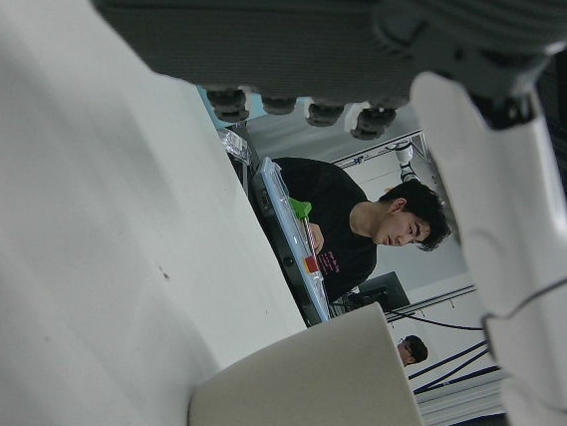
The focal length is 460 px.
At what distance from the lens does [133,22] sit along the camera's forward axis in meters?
0.08

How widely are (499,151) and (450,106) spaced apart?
0.01 metres

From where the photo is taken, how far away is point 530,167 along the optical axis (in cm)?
8.1

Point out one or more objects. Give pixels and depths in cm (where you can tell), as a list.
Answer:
- beige cup [327, 395]: 19.8 cm
- person [357, 234]

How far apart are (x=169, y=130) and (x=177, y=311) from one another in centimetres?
16.5

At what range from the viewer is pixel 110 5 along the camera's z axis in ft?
0.26

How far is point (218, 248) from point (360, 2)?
1.061 ft

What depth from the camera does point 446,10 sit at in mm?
63

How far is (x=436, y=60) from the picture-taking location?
0.249 feet

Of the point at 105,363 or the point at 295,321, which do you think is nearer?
the point at 105,363

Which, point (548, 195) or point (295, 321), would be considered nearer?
point (548, 195)

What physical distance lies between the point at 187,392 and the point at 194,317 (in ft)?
0.17

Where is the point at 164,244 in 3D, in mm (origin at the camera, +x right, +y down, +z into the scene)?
(-71, 19, 276)

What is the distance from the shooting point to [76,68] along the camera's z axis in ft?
0.80

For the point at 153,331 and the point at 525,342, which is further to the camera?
the point at 153,331

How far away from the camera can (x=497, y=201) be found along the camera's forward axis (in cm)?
8.5

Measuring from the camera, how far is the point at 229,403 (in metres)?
0.22

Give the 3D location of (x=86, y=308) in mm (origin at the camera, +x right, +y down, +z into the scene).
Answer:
(-77, 37, 179)
